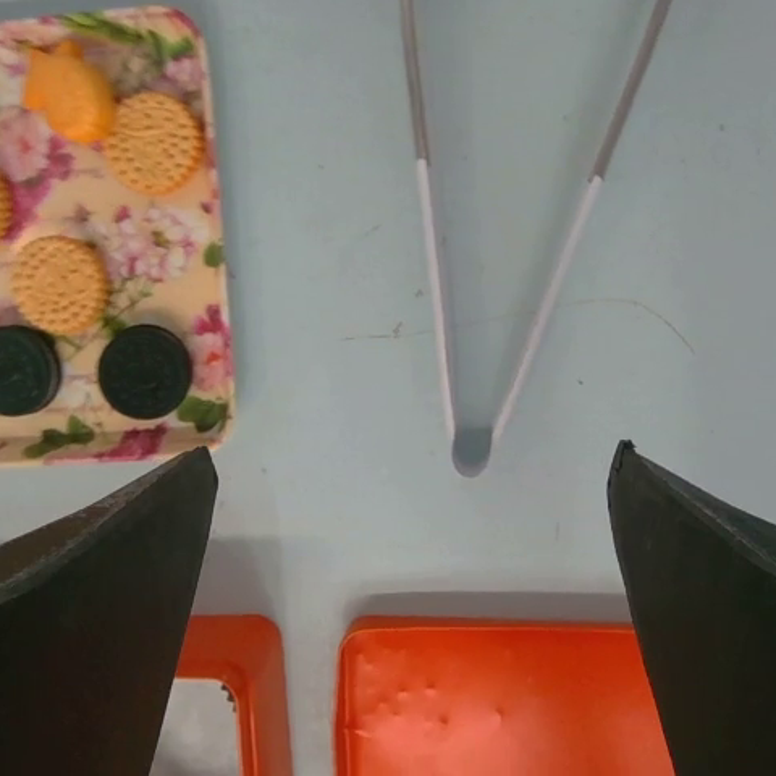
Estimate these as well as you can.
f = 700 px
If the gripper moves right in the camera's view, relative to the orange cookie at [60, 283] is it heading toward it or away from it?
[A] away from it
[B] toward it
[A]
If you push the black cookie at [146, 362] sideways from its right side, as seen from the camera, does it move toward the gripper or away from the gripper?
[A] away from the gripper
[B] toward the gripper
[A]
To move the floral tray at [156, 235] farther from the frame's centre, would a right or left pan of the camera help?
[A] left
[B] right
[B]
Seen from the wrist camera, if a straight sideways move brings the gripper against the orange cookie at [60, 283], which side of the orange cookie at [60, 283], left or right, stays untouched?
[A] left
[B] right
[A]
